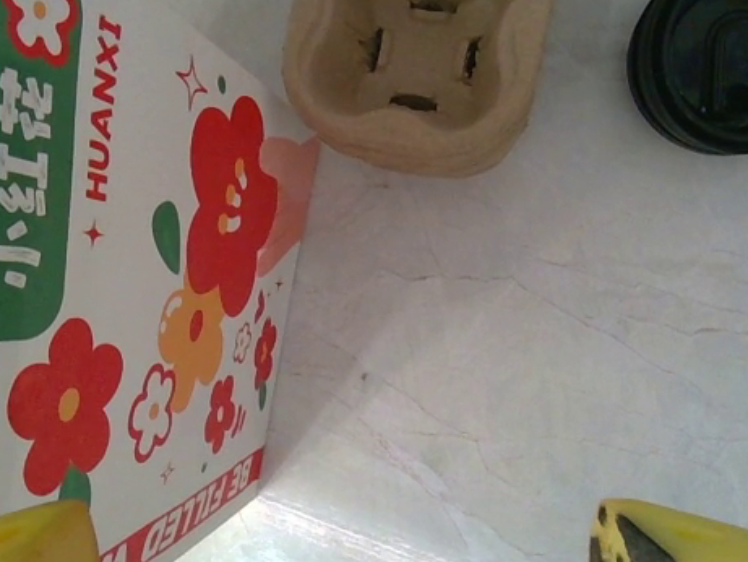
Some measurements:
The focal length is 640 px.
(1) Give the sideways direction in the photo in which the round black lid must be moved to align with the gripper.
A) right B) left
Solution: B
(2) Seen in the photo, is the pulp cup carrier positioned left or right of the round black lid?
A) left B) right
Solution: A
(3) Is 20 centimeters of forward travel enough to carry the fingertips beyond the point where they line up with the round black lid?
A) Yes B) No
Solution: B
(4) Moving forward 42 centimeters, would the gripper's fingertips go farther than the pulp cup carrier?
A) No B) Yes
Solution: B
